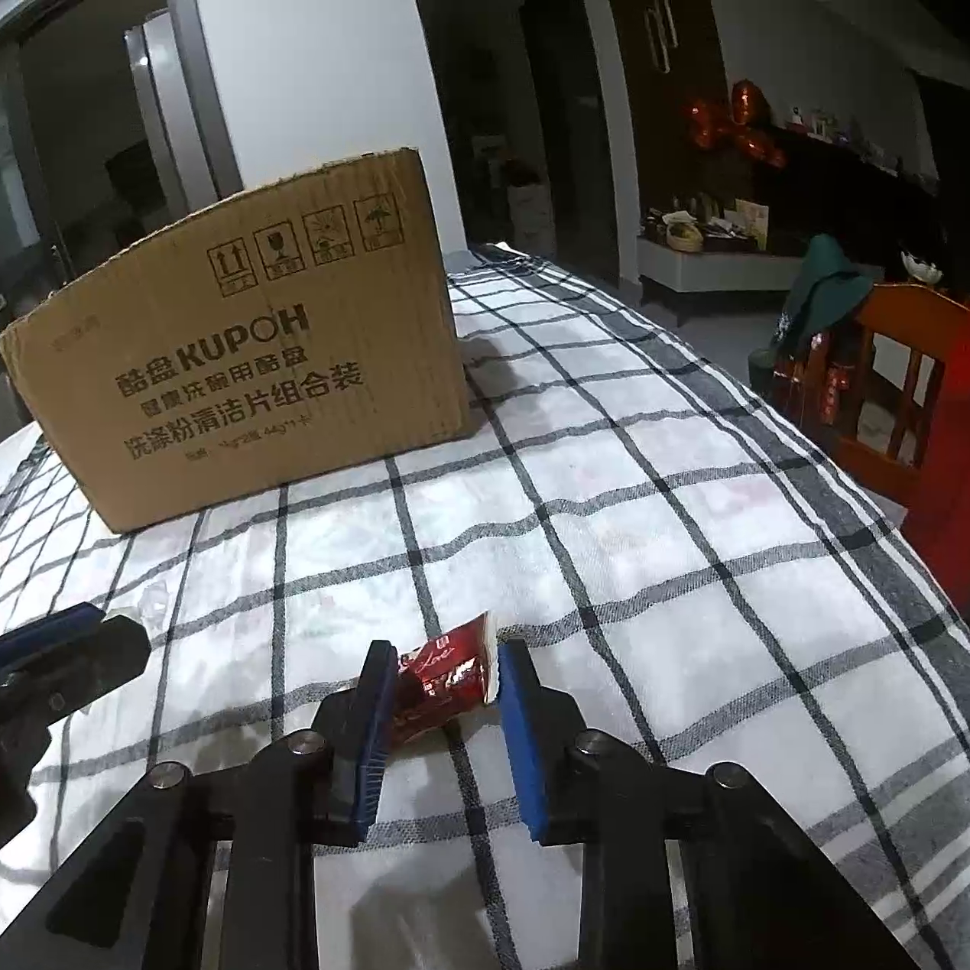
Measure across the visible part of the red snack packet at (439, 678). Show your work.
Real size ≈ 2.1 cm
Edge pixels: (423, 645), (457, 715)
Apparent size = √((457 - 423)² + (715 - 645)²) = 78 px
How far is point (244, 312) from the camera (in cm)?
17.7
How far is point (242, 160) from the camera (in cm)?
93.2
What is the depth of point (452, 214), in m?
1.185
